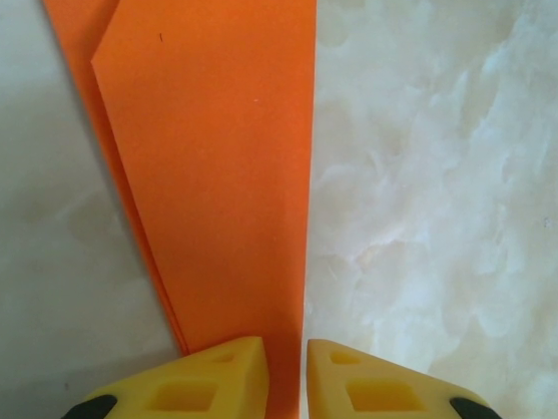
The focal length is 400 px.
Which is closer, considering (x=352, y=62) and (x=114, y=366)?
(x=114, y=366)

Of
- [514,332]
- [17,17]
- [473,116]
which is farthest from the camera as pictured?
[514,332]

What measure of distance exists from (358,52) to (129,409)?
9.5 cm

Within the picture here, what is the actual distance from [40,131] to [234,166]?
37 mm

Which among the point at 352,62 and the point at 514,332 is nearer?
the point at 352,62

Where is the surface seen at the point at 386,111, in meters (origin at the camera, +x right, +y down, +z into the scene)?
(0.030, -0.027, 0.110)

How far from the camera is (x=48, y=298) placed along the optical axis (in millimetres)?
71

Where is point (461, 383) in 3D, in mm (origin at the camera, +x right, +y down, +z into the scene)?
(63, 60, 135)

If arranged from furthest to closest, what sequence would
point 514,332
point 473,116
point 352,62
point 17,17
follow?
point 514,332, point 473,116, point 352,62, point 17,17

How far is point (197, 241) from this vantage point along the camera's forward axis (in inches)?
3.29

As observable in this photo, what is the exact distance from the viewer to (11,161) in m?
0.068

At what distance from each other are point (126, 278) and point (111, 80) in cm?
3.8

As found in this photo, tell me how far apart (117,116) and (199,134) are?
1.6 centimetres

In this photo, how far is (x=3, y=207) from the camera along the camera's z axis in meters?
0.067

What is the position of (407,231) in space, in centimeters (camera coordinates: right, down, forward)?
(3.8, 0.6, 11.7)

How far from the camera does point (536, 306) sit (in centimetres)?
15.8

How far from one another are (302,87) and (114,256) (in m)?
0.056

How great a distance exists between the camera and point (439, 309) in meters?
0.127

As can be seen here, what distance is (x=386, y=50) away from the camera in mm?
109

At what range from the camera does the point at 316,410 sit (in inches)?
2.94

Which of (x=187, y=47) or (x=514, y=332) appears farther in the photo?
(x=514, y=332)

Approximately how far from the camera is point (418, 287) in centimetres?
12.1

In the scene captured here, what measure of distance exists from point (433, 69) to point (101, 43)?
3.66 inches
